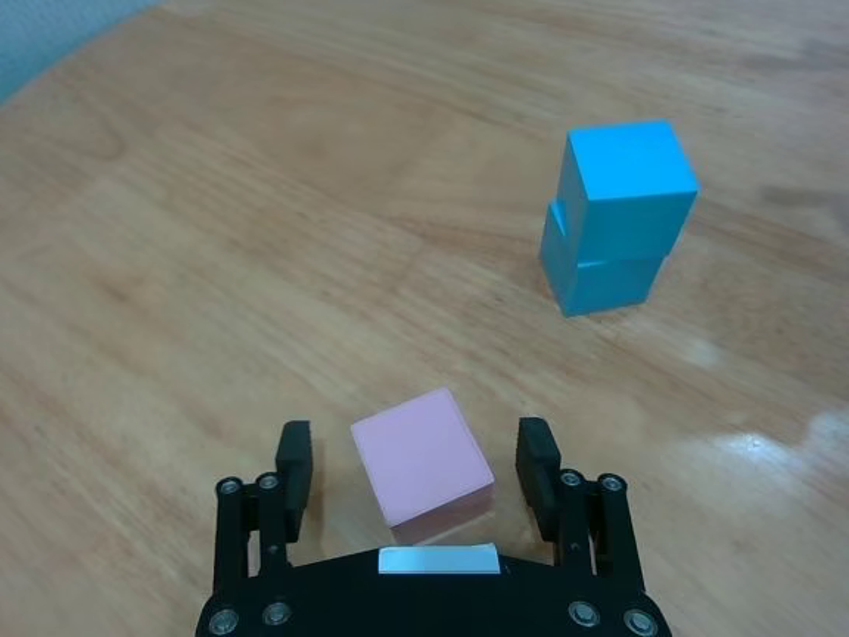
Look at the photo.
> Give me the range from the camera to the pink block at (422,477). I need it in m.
The camera is 0.152 metres from the pink block at (422,477).
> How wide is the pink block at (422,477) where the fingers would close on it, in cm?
Maybe 3.0 centimetres.
